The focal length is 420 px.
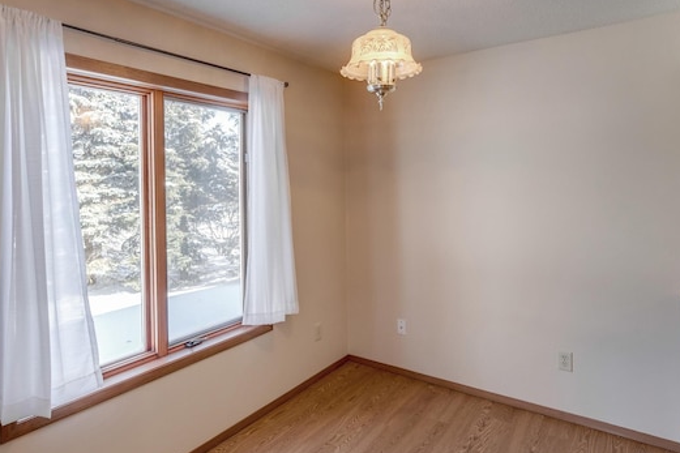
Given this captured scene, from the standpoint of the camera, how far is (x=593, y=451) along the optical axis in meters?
2.55

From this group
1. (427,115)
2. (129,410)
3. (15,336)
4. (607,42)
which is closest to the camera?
(15,336)

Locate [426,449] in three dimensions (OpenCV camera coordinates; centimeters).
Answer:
(51, 133, 256)

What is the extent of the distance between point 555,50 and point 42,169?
2.97m

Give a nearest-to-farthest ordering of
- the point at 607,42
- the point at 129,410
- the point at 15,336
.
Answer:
the point at 15,336, the point at 129,410, the point at 607,42

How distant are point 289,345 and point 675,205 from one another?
2575 millimetres

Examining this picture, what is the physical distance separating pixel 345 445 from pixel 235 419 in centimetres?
71

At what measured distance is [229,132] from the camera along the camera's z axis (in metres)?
2.72

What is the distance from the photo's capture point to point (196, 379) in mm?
2428

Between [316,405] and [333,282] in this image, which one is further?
[333,282]

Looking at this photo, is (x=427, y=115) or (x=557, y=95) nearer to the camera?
(x=557, y=95)

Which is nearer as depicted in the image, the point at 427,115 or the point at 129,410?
the point at 129,410

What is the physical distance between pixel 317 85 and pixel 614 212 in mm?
2245

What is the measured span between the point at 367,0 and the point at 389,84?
769 mm

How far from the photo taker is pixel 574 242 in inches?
110

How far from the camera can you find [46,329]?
1.65 meters

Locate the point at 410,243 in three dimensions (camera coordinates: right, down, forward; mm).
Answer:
(564, 136, 3447)

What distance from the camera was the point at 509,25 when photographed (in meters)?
2.59

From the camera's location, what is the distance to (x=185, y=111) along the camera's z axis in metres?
2.44

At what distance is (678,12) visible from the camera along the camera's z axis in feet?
7.99

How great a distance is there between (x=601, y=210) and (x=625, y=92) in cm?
71

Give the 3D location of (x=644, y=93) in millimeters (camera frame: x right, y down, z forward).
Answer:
(1760, -773, 2537)

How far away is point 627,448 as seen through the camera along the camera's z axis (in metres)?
2.57
